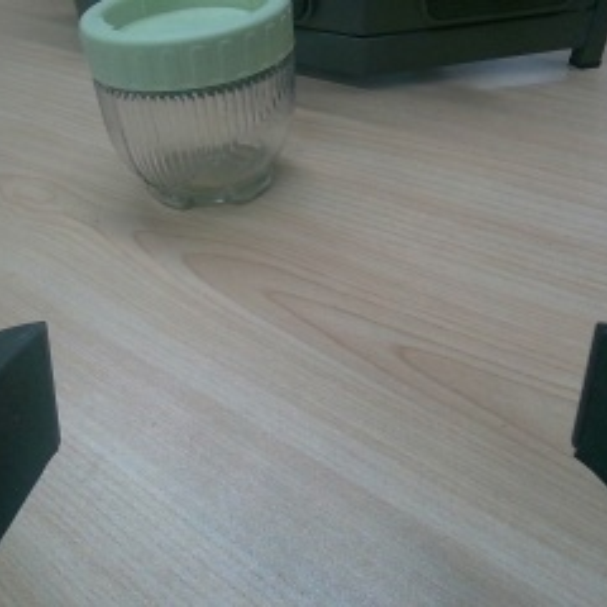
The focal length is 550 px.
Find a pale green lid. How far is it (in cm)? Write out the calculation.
Location: (163, 44)
Opposite edges: (84, 45), (292, 45)
Apparent size = 292 - 84 = 208 px
Physical size ≈ 7.3 cm
Depth = focal length × physical size / apparent size = 550 × 7.3 / 208 = 19.3 cm
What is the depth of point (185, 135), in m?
0.198
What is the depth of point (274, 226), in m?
0.222
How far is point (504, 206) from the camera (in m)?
0.220
